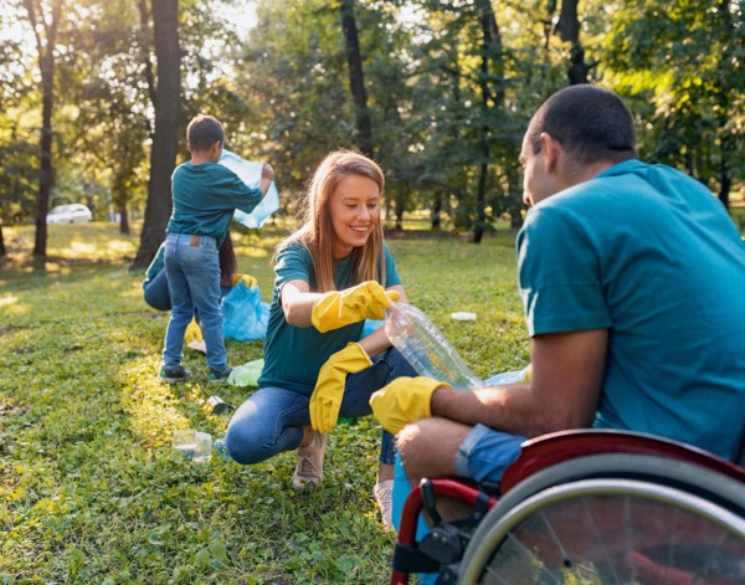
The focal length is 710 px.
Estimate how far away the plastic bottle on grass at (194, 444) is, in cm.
370.1
